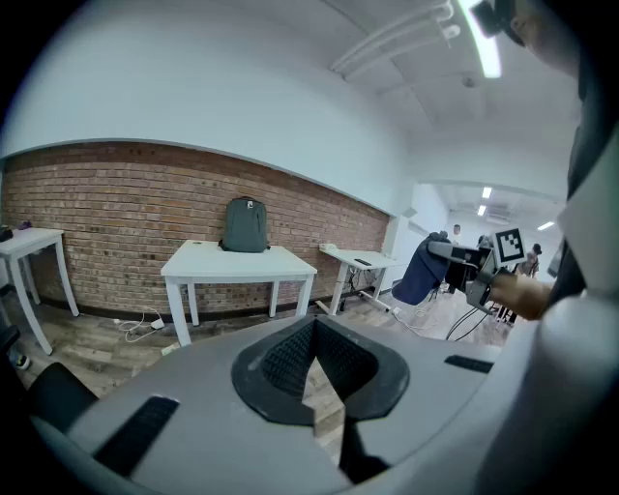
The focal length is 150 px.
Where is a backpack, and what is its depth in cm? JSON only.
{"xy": [244, 225], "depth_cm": 90.6}
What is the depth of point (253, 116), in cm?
81.9
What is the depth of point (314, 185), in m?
1.397
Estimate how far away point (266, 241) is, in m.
1.009
